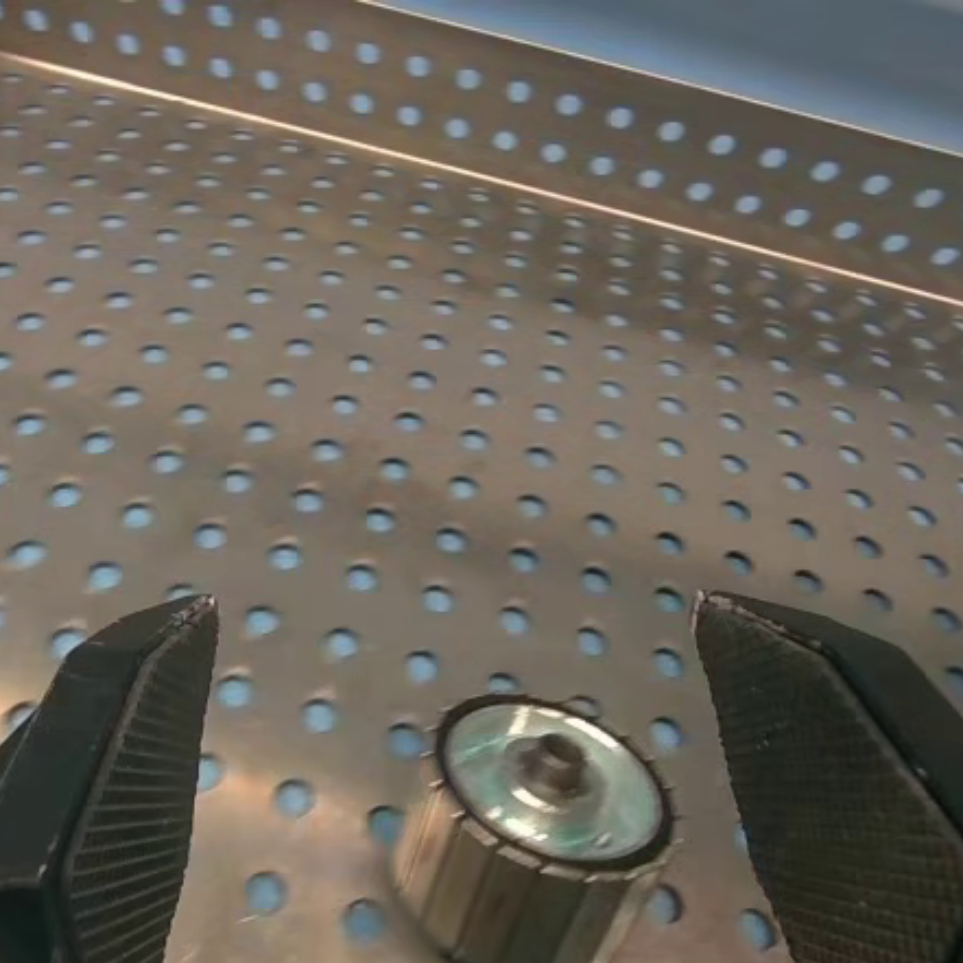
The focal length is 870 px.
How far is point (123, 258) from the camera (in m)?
0.236
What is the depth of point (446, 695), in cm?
16.7
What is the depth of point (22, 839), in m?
0.061
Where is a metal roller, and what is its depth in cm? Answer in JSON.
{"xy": [533, 850], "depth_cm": 11.7}
